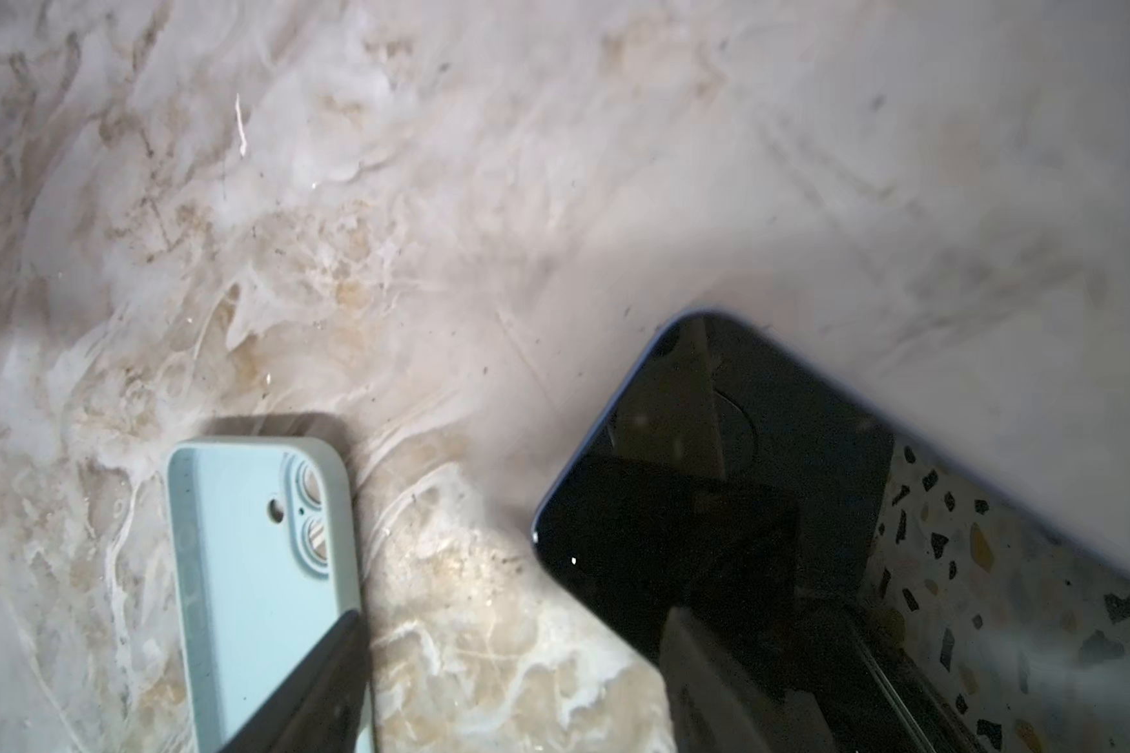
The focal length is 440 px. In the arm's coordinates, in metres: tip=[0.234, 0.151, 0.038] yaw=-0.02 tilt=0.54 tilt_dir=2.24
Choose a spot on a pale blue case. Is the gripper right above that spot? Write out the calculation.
Pale blue case: pixel (260, 595)
Spot straight below the gripper: (545, 578)
Offset right in the picture ~ -0.104 m
Offset up in the picture ~ -0.021 m
Picture right, in the arm's axes = (cos(yaw), sin(yaw)) = (cos(-0.02), sin(-0.02)) = (1.000, -0.020)
Picture up, in the arm's axes = (-sin(yaw), cos(yaw)) = (0.020, 1.000)
Move = offset right * picture right + offset up * picture up = -0.104 * (1.000, -0.020) + (-0.021) * (0.020, 1.000) = (-0.104, -0.019) m
Goal = tip + move = (0.234, 0.151) + (-0.104, -0.019) = (0.130, 0.132) m
Distance to move = sqrt((-0.104)**2 + (-0.019)**2) = 0.106 m
Lined up (within 0.02 m)? 0.106 >= 0.02, so no
